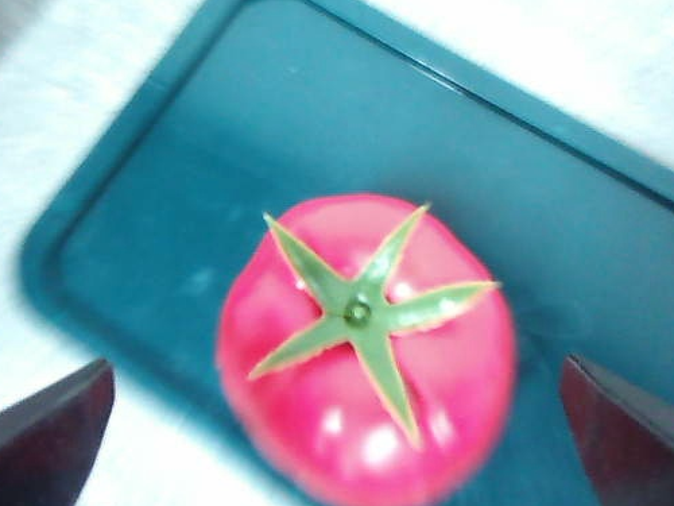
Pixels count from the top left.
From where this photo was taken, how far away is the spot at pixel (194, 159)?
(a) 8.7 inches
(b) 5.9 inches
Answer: a
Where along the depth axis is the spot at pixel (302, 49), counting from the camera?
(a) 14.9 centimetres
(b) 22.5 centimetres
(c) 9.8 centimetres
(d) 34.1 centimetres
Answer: b
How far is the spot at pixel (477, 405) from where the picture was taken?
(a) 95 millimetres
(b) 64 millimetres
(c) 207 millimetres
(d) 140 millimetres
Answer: d
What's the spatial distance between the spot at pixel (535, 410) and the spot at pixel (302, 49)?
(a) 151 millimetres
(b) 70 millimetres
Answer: a
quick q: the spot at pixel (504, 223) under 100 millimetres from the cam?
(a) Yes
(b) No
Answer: b
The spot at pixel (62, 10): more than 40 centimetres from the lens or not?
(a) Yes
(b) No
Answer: b
